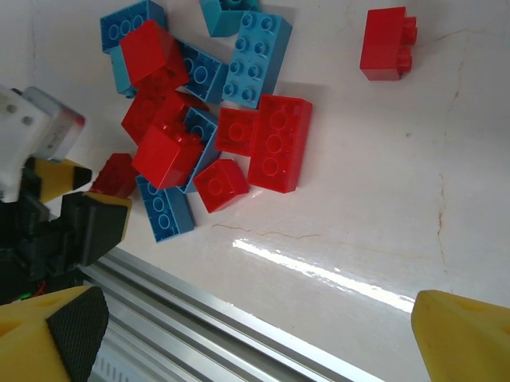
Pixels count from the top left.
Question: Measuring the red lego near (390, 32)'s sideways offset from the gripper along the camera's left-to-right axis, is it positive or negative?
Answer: positive

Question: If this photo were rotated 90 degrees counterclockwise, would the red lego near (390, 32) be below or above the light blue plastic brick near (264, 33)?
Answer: above

